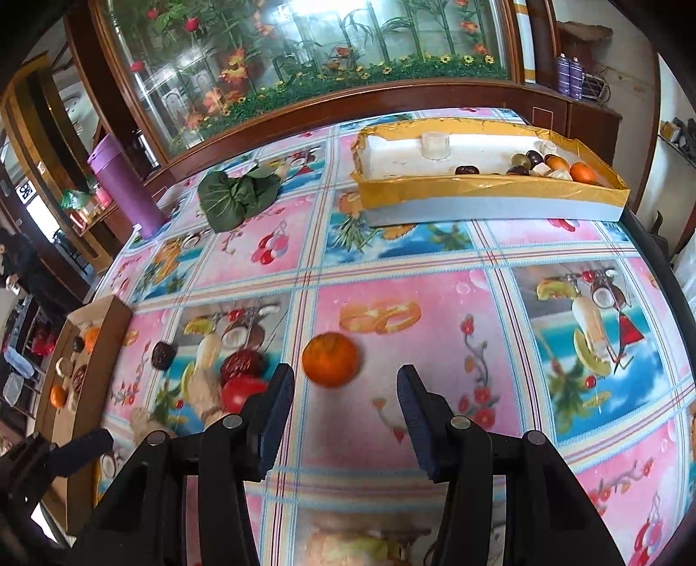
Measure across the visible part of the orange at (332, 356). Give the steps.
Physical span ≈ 3.2 cm
Endpoints: (320, 386), (343, 334)
Apparent span = sqrt((343 - 320)^2 + (386 - 334)^2) = 57 px
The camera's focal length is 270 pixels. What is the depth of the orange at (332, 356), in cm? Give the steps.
Distance = focal length * physical span / apparent span = 270 * 3.2 / 57 = 15.2 cm
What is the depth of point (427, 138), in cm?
27.1
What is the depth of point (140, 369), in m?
0.203
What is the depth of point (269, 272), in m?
0.230
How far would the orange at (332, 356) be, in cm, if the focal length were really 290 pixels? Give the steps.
Distance = focal length * physical span / apparent span = 290 * 3.2 / 57 = 16.3 cm
